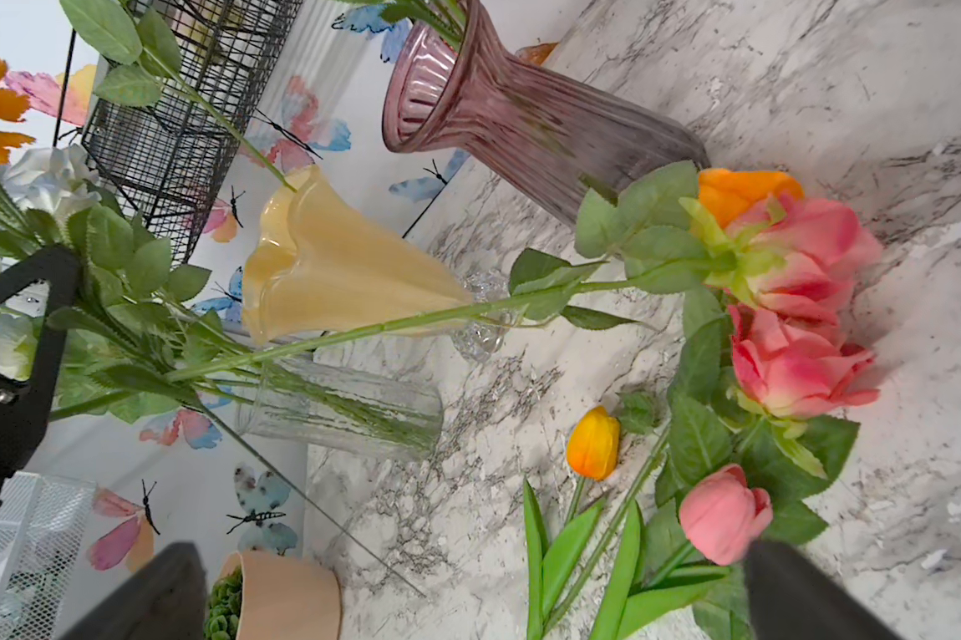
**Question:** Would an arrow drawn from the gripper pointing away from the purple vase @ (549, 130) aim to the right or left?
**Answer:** left

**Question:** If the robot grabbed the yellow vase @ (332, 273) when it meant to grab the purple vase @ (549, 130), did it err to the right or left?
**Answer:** left

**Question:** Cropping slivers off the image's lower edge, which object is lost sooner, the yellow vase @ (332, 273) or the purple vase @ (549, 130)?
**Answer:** the yellow vase

